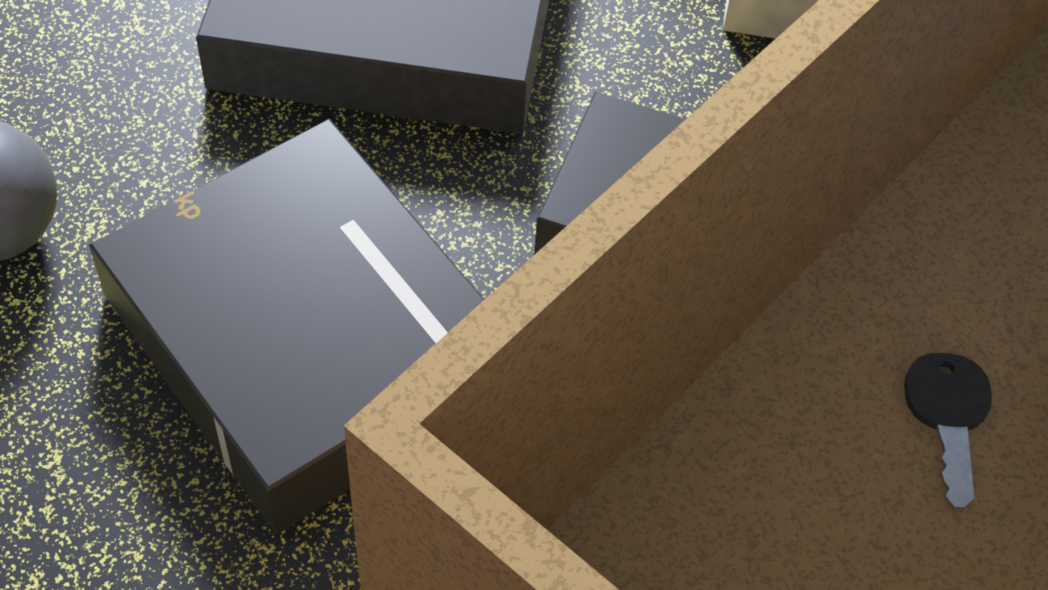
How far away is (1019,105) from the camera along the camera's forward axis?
1.675ft

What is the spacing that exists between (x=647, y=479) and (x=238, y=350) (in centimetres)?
11.2

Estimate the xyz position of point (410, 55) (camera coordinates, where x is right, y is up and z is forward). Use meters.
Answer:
(-0.033, 0.071, 0.483)

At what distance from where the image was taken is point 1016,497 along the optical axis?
0.434m

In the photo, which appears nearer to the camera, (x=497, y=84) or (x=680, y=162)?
(x=680, y=162)

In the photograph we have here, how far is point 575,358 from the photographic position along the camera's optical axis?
0.355 m

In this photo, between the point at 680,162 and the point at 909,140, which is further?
the point at 909,140

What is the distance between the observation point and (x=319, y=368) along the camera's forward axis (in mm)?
420

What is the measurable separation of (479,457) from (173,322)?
0.118 metres

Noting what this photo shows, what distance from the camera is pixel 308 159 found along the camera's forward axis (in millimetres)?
457

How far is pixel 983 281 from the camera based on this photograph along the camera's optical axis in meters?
0.473

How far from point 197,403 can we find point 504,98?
0.134 metres

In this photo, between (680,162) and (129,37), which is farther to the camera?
(129,37)

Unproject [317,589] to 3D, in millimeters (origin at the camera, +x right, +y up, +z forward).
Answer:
(-52, -75, 415)

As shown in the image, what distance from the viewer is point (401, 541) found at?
0.325m

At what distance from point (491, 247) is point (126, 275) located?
0.345 ft

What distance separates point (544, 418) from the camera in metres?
0.364
